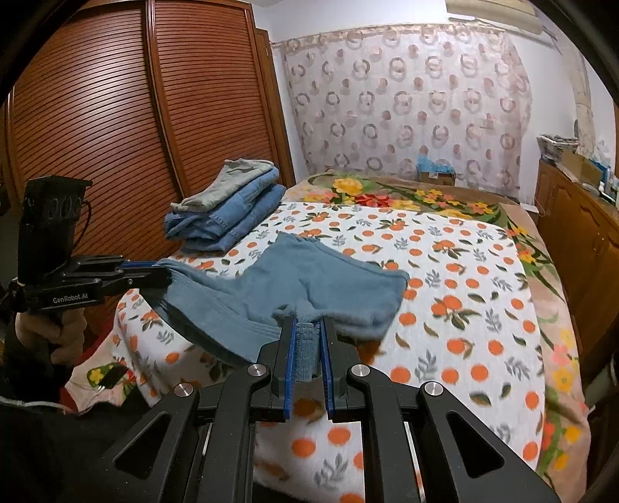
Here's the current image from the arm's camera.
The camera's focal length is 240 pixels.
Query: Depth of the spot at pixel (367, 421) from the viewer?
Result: Around 0.061m.
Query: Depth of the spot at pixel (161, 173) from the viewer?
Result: Around 0.826m.
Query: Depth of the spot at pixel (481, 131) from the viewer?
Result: Around 1.388m.
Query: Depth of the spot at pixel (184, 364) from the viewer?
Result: Around 0.279m.
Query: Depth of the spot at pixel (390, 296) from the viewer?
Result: Around 0.286m.
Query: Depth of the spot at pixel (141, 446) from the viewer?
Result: Around 0.045m.
